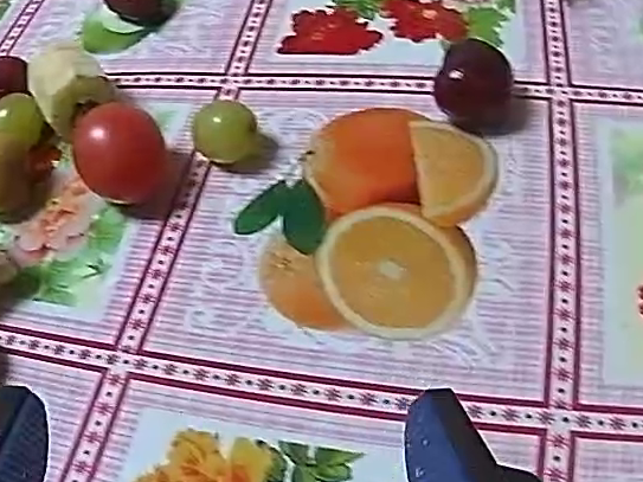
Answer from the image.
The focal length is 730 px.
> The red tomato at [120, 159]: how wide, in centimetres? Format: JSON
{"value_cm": 3.2}
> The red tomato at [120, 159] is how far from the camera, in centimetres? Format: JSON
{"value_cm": 23.4}
